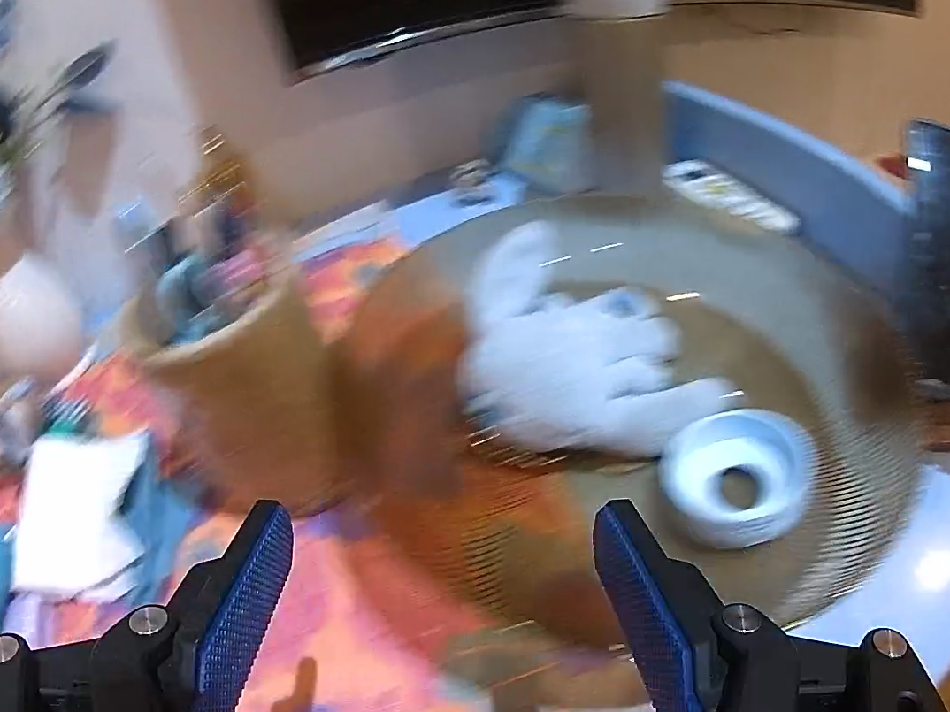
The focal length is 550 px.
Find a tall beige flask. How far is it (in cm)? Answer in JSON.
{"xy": [619, 86], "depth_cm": 33.9}
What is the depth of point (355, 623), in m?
0.225
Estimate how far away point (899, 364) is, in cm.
19.0
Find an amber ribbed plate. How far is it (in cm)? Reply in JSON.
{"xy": [840, 520], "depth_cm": 19.3}
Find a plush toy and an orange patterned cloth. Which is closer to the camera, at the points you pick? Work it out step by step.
Plush toy: pixel (575, 360), depth ≈ 24.8 cm
Orange patterned cloth: pixel (345, 679), depth ≈ 20.6 cm
Depths: 20.6 < 24.8
Closer to the camera: orange patterned cloth
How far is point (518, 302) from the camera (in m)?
0.280
